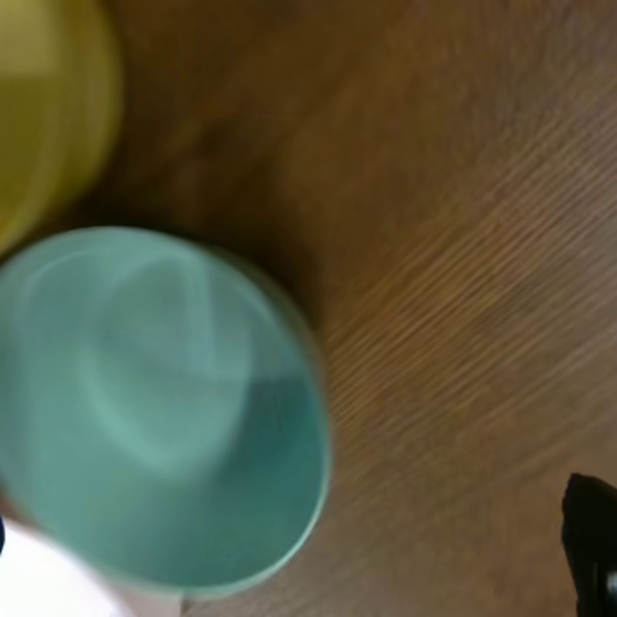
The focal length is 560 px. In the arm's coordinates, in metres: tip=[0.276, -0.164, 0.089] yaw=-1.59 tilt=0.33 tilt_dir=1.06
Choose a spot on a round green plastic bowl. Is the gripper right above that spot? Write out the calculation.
Round green plastic bowl: at (146, 362)
Going straight down, the gripper lands at: (357, 334)
Error right in the image ~ -0.077 m
Error up in the image ~ -0.017 m
Image right, in the arm's axes = (cos(yaw), sin(yaw)) = (cos(-1.59), sin(-1.59)) = (-0.019, -1.000)
Image up, in the arm's axes = (-sin(yaw), cos(yaw)) = (1.000, -0.019)
Move = error right * image right + error up * image up = -0.077 * (-0.019, -1.000) + (-0.017) * (1.000, -0.019) = (-0.016, 0.077) m
Goal = tip + move = (0.276, -0.164) + (-0.016, 0.077) = (0.260, -0.087) m
Distance to move = sqrt((-0.016)**2 + 0.077**2) = 0.079 m
Lined up (within 0.02 m)? 0.079 >= 0.02, so no
